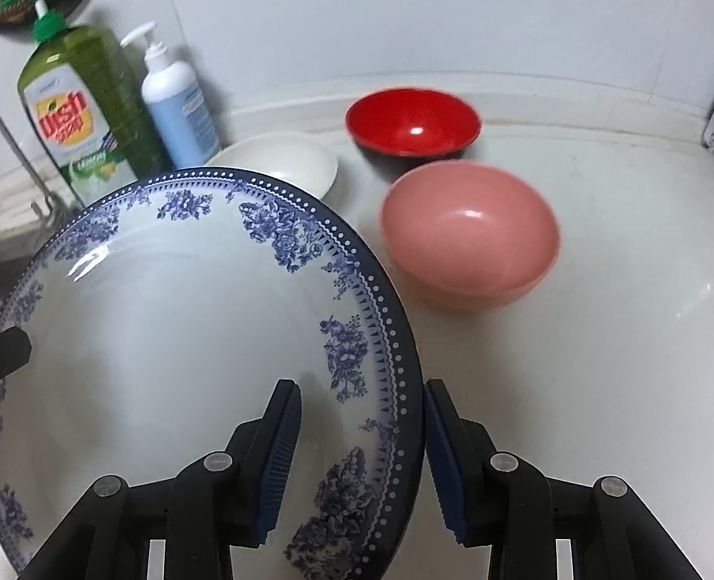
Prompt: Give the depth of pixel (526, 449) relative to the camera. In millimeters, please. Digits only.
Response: 206

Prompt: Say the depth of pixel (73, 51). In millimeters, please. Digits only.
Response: 212

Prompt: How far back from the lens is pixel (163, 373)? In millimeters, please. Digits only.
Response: 143

